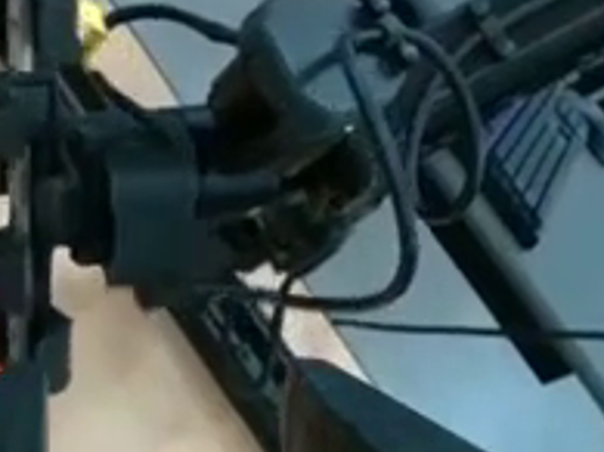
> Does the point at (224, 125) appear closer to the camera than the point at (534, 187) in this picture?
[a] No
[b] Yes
[b] Yes
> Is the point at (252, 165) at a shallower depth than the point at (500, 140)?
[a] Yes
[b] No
[a] Yes
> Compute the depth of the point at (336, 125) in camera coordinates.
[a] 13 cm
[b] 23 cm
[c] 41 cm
[c] 41 cm
